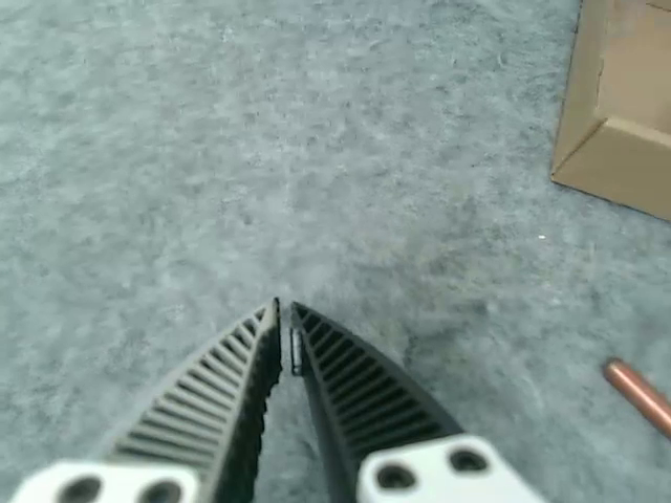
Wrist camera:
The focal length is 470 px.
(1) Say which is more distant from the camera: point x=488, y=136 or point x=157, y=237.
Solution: Point x=488, y=136.
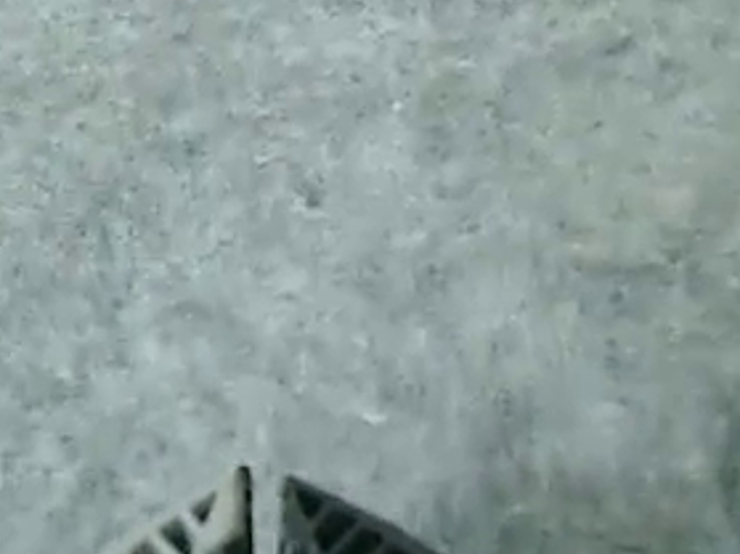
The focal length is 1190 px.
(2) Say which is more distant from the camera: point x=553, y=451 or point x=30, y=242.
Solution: Point x=30, y=242.
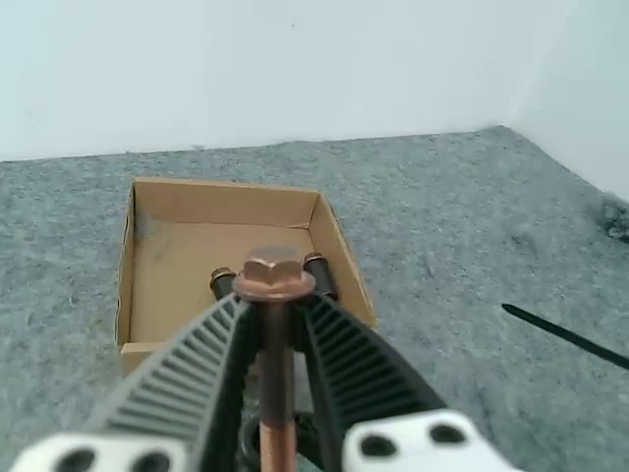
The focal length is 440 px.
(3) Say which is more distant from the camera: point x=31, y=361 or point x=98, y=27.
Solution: Point x=98, y=27.
